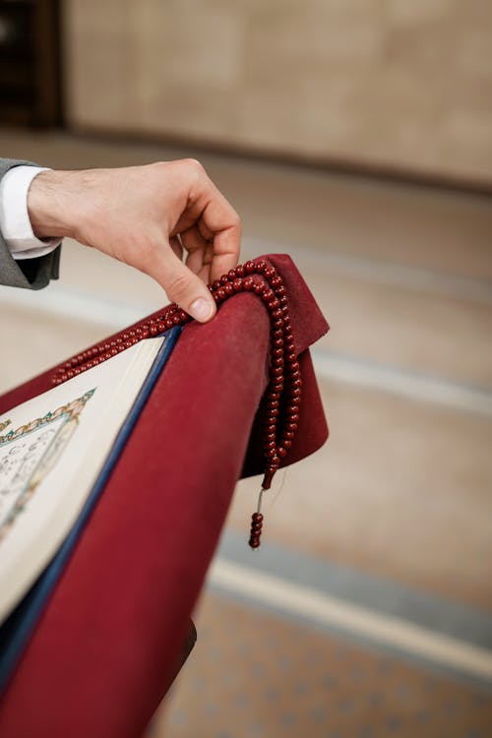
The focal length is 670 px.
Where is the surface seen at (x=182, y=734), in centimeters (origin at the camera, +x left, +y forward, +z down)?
(10, 100, 55)

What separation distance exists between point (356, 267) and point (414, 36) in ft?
5.66

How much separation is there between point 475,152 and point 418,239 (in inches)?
43.2

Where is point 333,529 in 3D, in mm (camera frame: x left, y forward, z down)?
(-178, 1371, 329)

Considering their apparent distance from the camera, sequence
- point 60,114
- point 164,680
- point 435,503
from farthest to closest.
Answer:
point 60,114 → point 435,503 → point 164,680

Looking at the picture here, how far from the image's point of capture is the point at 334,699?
105 centimetres

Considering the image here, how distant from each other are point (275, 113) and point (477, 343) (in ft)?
7.74

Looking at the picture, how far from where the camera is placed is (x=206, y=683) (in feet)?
3.52

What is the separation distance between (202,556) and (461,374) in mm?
1738

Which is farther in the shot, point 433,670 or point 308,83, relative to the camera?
point 308,83

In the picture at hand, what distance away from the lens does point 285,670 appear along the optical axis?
1095mm

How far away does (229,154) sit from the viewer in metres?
3.98

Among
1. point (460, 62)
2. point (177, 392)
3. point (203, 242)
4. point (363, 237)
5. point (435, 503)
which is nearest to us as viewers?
point (177, 392)

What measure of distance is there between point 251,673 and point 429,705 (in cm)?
28

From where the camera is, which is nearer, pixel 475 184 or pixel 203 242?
pixel 203 242

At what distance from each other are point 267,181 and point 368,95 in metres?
0.81

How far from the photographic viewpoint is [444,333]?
2.14m

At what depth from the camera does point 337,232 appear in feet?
9.44

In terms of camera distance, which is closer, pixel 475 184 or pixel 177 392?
pixel 177 392

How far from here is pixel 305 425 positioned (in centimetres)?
55

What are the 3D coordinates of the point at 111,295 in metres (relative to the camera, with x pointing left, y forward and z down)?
(0.45, 2.25, -0.25)

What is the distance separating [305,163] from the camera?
3.91 meters

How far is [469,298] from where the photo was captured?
2363mm
